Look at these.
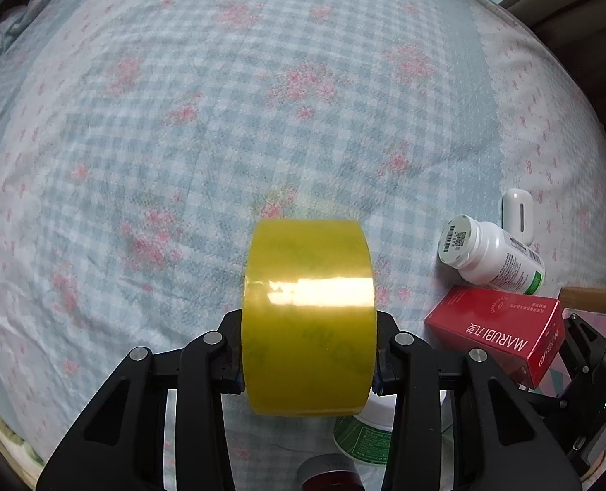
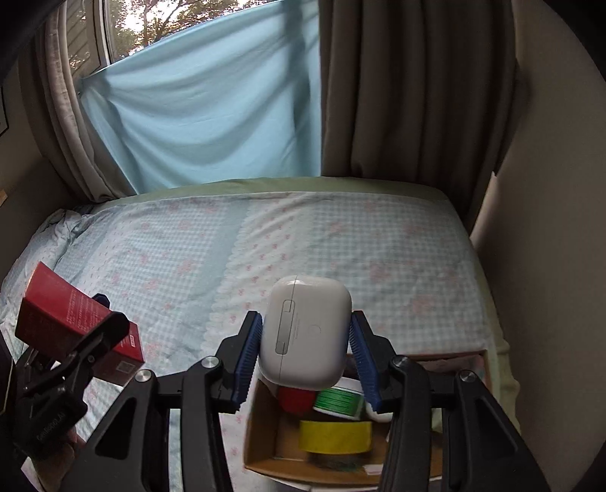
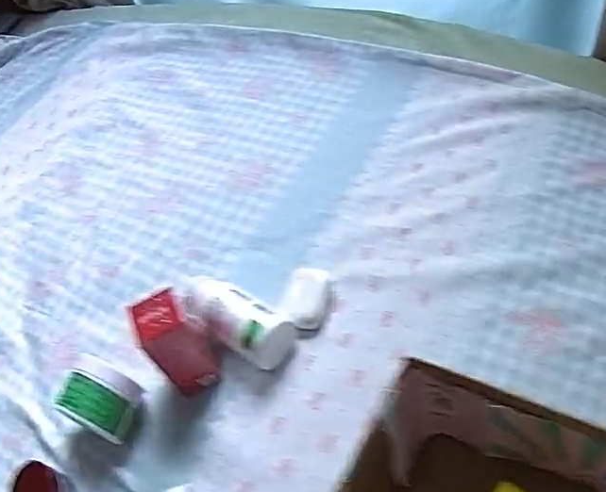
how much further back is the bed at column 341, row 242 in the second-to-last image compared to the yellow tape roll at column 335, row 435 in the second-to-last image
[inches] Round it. 11
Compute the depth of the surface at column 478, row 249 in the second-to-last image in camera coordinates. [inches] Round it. 25
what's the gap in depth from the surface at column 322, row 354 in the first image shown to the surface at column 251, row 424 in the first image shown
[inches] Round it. 3
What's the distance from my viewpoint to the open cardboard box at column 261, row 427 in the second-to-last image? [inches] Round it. 9
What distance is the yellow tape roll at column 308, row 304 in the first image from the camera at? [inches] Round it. 3
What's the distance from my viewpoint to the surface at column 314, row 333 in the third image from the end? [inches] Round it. 3
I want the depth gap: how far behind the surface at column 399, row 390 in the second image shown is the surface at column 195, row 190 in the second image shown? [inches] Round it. 23
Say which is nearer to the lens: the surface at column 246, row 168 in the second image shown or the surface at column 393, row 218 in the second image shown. surface at column 393, row 218 in the second image shown
